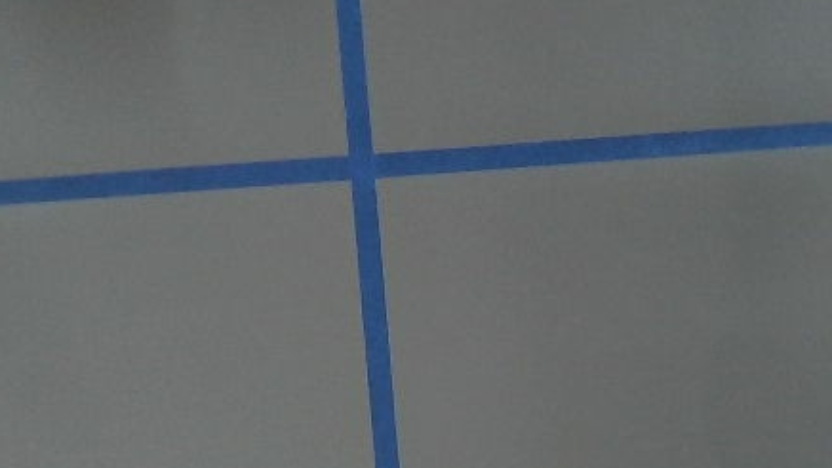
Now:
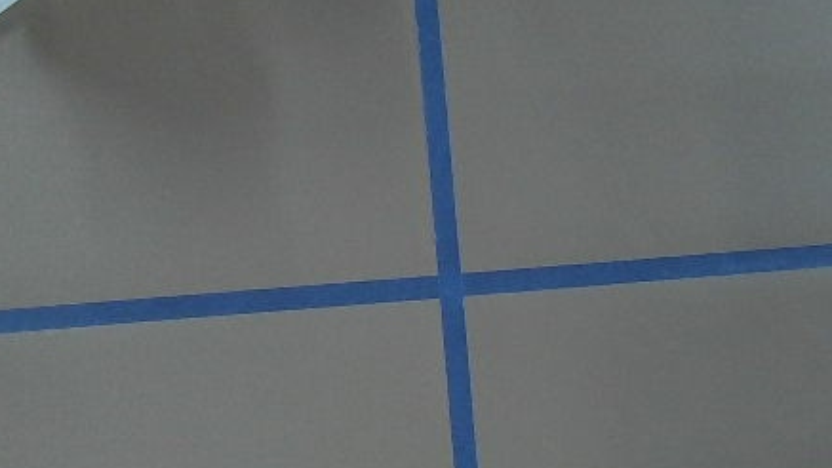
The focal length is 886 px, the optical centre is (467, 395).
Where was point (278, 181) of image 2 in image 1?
[178, 53]
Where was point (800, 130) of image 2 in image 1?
[730, 5]
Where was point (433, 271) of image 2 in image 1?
[343, 151]
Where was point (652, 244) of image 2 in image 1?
[573, 125]
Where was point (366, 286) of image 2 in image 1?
[272, 166]
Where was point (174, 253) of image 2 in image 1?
[68, 130]
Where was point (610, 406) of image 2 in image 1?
[527, 295]
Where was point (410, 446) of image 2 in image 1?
[319, 335]
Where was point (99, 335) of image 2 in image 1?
out of view
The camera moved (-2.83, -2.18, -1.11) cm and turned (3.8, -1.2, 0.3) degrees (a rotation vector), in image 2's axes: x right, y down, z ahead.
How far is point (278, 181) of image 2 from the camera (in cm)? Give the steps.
In image 1: (178, 53)
Lens distortion: small
Corrected for the turn = (178, 53) rotated by (-3.8, 1.2, -0.3) degrees = (203, 122)
Shift in x = 203 - 278 = -75 px
Pixels from centre = 203 - 467 = -264 px
Depth = (focal length · move right - pixels from centre · move ahead) / shift = (886 · (-2.83) - (-264) · (-1.11)) / (-75) = (-2507.38 - 293.04) / (-75) = -2800.42 / (-75) = 37.3 cm
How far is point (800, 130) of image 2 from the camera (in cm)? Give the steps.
In image 1: (730, 5)
Lens distortion: small
Corrected for the turn = (730, 5) rotated by (-3.8, 1.2, -0.3) degrees = (741, 70)
Shift in y = 70 - 130 = -60 px
Pixels from centre = 70 - 395 = -325 px
Depth = (focal length · move down - pixels from centre · move ahead) / shift = (886 · (-2.18) - (-325) · (-1.11)) / (-60) = (-1931.48 - 360.75) / (-60) = -2292.23 / (-60) = 38.2 cm
